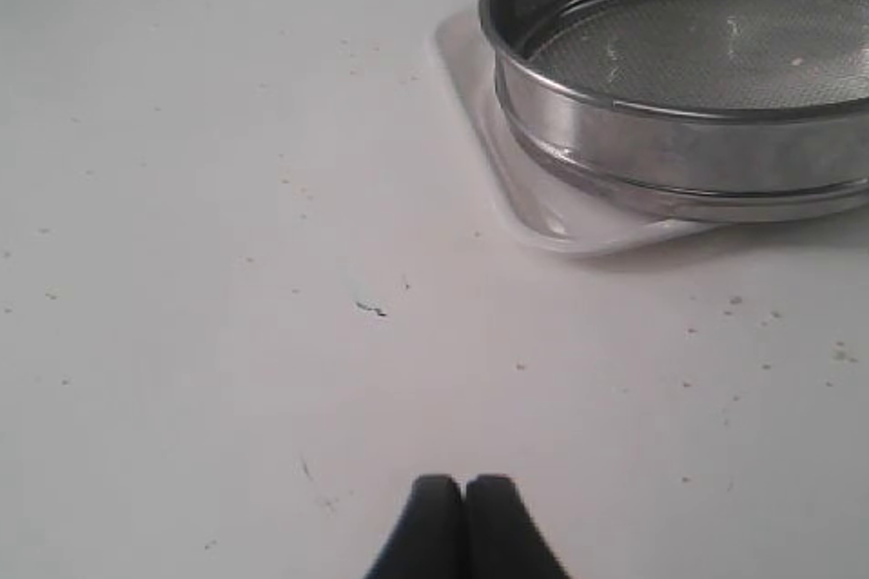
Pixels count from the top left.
From the wrist camera's view, if the gripper slides right, is it moving toward or away from the sieve?
=> Toward
If the camera panned left, would the sieve's distance from the centre of the view grow?
=> Yes
